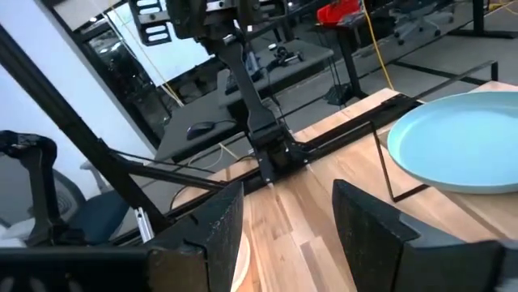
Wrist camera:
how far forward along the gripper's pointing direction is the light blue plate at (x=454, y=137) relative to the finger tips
~0.227 m.
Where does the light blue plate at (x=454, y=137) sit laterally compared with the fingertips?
Right: 0.238 m.
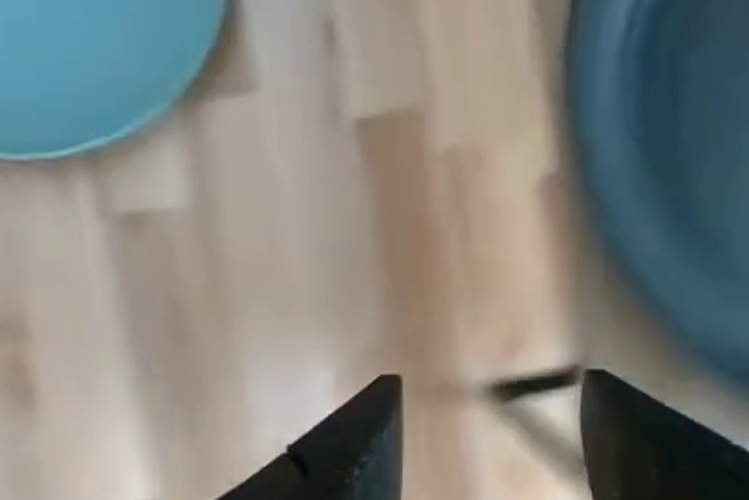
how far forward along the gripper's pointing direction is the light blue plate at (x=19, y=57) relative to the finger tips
~0.209 m.
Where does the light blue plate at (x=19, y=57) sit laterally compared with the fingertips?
Left: 0.210 m.
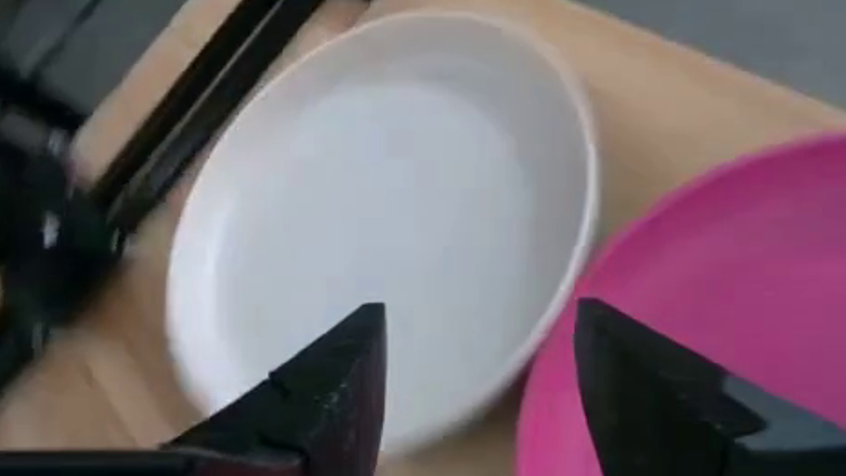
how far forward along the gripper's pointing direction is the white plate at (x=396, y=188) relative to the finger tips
~0.151 m.
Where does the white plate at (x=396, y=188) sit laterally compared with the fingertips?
Left: 0.024 m.
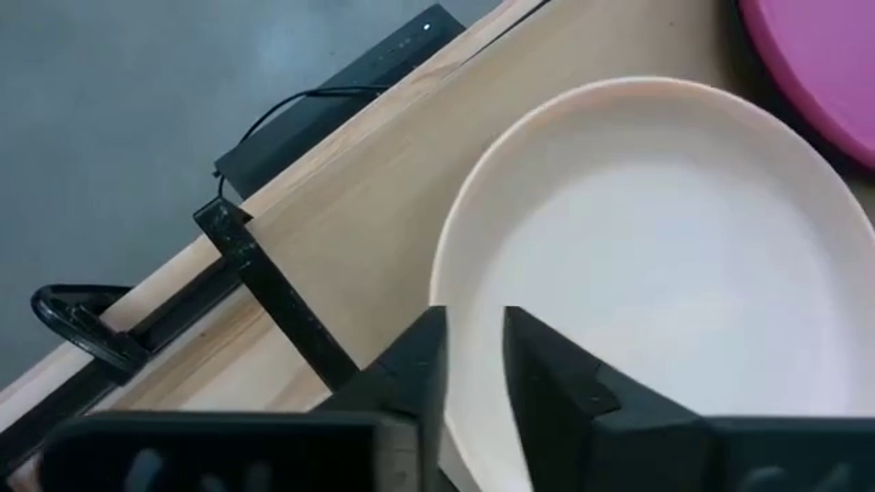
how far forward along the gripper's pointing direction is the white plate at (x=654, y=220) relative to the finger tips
~0.085 m.
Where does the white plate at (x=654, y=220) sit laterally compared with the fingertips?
Right: 0.081 m.
